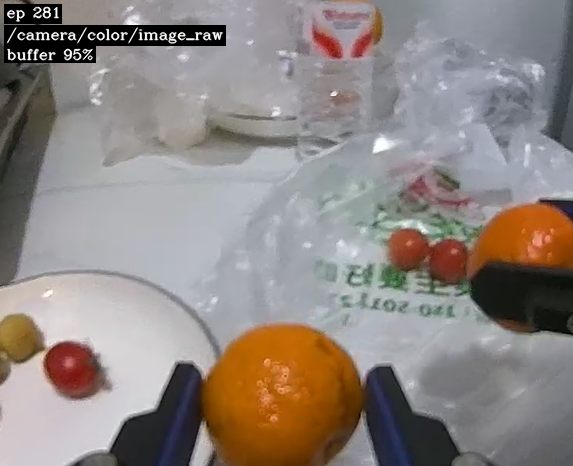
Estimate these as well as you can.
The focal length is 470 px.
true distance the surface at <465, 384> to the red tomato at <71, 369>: 195 millimeters
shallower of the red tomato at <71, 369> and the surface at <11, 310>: the red tomato at <71, 369>
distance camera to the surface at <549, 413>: 202 millimeters
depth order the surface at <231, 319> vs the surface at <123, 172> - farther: the surface at <123, 172>
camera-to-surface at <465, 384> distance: 221 millimeters
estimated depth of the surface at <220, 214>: 367 millimeters
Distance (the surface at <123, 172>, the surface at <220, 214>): 131 millimeters
